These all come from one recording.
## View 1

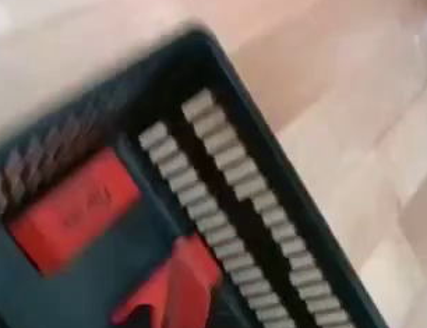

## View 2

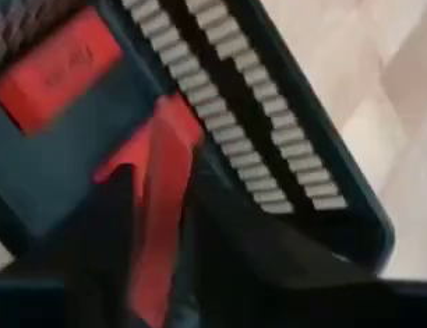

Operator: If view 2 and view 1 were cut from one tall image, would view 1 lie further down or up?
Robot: up
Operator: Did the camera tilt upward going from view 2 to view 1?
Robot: yes
